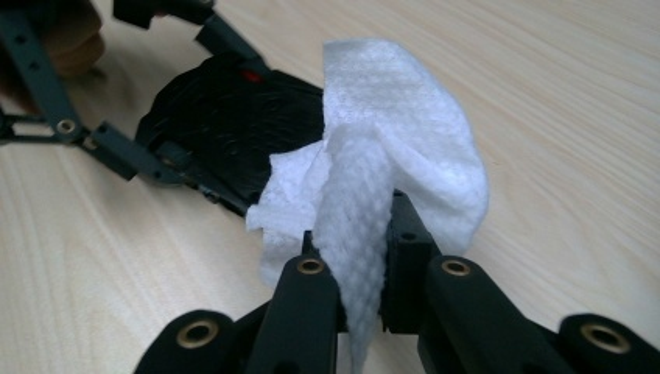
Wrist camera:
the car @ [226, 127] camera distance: 15 centimetres
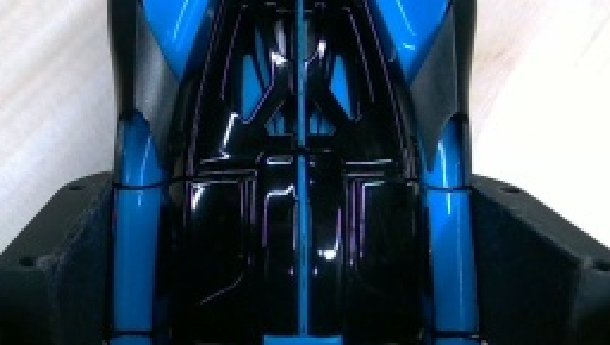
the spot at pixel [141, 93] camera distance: 8 centimetres
